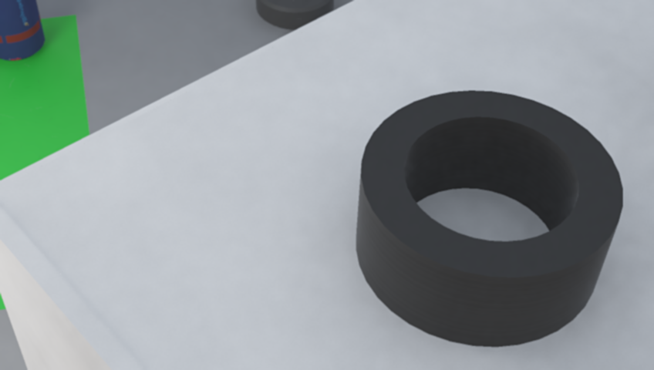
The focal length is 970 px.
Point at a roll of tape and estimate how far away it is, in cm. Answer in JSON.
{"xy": [467, 270], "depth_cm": 38.4}
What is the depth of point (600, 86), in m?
0.540
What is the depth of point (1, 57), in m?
1.227
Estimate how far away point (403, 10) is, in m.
0.585
